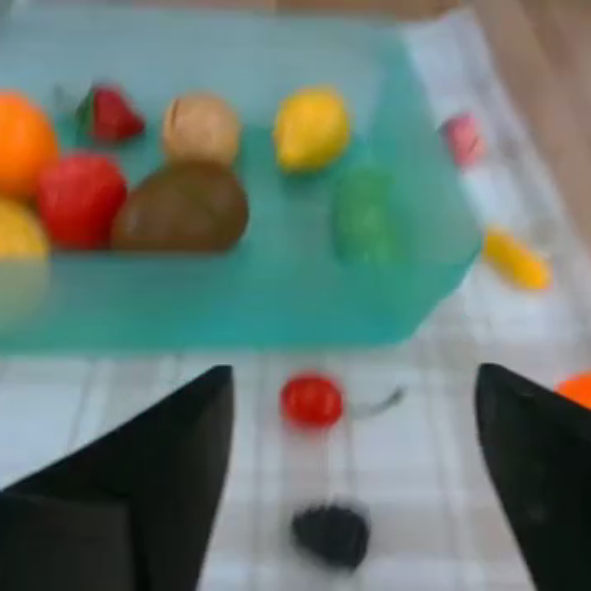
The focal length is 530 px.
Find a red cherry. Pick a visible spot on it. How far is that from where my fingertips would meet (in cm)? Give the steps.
Where the fingertips would meet: pixel (344, 394), depth ≈ 11.0 cm
Red cherry: pixel (311, 399), depth ≈ 20.8 cm
Ahead = object depth - fingertip depth = 20.8 - 11.0 = 9.8 cm
Right of the fingertips ≈ -0.4 cm
Down from the fingertips ≈ 1.9 cm
Distance = √(ahead² + right² + down²) = √(9.8² + (-0.4)² + 1.9²) = 10.0 cm
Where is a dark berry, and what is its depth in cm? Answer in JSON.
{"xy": [332, 529], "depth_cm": 18.2}
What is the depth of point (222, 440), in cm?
9.6
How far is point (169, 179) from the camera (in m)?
0.23
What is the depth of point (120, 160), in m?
0.30
